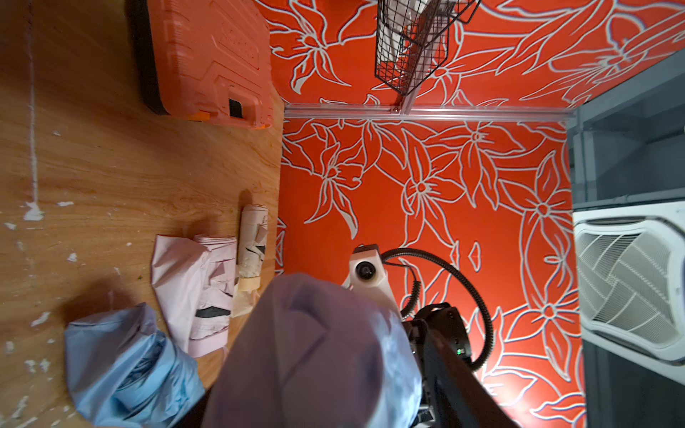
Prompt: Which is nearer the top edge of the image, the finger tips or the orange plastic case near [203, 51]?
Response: The orange plastic case near [203, 51] is closer to the top edge than the finger tips.

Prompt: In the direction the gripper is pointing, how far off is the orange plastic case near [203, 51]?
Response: Roughly 26.4 cm.

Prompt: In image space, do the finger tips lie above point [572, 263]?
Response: No.

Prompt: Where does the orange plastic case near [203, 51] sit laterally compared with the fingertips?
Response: About 16.7 cm to the left, I think.

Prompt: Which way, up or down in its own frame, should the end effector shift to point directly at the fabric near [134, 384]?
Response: You'd move down.

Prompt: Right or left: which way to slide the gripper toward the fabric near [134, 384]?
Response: Left, judging by the image.

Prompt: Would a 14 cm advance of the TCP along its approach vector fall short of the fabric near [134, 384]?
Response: no

